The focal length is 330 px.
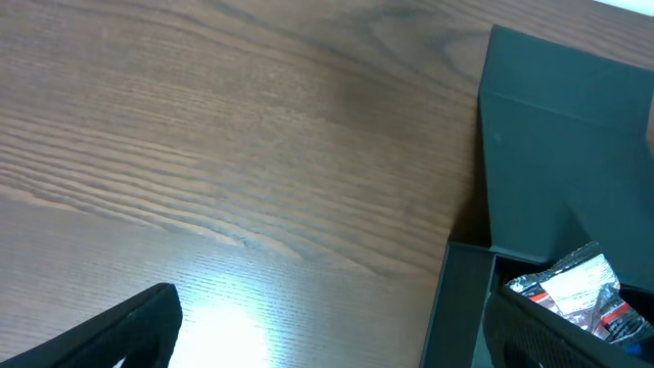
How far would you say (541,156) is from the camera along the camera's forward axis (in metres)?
0.33

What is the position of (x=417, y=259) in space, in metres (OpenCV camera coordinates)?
(0.090, 0.077, 0.342)

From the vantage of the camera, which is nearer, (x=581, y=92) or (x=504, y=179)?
(x=504, y=179)

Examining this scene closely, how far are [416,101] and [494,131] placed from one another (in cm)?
8.3

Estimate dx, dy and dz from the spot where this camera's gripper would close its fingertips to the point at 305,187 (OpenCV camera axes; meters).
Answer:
(-0.024, -0.031, 0.241)

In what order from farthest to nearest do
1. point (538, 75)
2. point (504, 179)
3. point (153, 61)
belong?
point (538, 75) > point (153, 61) > point (504, 179)

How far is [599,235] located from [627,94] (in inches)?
7.79

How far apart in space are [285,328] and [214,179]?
0.16m

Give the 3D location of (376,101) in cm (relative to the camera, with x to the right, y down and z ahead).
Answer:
(4.9, -8.7, 34.7)

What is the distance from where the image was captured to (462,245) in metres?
0.33

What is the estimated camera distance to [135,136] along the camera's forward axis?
0.32m

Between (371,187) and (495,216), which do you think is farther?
(371,187)

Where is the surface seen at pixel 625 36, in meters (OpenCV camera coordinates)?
(0.340, -0.170, 0.377)

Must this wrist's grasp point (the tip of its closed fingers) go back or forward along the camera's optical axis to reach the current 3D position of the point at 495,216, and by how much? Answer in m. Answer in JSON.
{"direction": "forward", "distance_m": 0.185}

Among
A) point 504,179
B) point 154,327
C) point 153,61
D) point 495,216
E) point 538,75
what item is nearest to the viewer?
point 154,327

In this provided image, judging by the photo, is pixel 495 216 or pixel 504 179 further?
pixel 504 179

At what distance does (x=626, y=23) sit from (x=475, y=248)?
330 mm

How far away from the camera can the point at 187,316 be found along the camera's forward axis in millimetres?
319

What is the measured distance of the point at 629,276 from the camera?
0.27m

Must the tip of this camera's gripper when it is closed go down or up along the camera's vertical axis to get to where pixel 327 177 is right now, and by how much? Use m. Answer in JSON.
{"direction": "up", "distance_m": 0.041}

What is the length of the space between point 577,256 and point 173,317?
306 mm

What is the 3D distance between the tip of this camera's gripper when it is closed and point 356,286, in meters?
0.25

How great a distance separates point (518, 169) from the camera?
1.024 feet

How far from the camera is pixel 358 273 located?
33.6 centimetres

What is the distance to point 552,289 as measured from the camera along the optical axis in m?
0.27

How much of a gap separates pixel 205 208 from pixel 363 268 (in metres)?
0.17

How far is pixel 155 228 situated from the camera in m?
0.32
